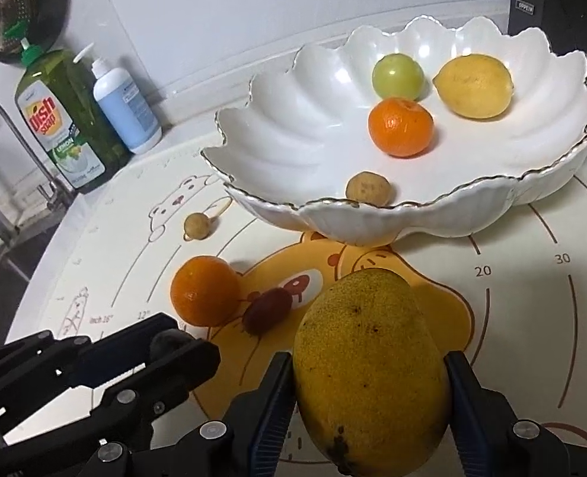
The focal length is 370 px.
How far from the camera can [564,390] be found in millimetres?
123

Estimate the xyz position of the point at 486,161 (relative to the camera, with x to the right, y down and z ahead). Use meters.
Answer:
(0.134, -0.058, 0.230)

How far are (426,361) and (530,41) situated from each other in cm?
29.2

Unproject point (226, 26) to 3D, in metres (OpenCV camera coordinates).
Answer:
(-0.105, -0.287, 0.435)

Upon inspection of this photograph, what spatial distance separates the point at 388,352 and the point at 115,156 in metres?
0.53

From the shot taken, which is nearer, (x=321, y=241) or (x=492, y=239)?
(x=492, y=239)

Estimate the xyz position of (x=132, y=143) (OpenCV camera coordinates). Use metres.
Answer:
(-0.246, -0.142, 0.500)

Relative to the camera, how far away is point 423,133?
0.775 ft

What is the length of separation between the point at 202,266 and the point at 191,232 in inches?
3.11

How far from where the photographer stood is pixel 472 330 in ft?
0.54

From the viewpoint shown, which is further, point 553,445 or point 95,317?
point 95,317

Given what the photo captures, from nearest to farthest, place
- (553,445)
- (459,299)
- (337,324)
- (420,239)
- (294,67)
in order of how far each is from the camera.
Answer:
(553,445) → (337,324) → (459,299) → (420,239) → (294,67)

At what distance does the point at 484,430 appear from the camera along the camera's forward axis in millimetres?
68

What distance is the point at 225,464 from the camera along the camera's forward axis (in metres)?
0.07

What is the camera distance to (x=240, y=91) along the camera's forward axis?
19.38 inches

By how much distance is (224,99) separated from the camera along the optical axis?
0.50 m

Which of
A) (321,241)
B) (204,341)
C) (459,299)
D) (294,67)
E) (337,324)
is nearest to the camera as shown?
(337,324)

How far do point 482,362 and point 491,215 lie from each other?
0.234 feet

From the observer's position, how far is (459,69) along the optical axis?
9.32 inches

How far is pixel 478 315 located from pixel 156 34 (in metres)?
0.53

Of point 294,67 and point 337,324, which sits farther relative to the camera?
point 294,67

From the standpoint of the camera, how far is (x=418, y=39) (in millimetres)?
314

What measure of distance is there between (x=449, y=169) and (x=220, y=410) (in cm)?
21.6
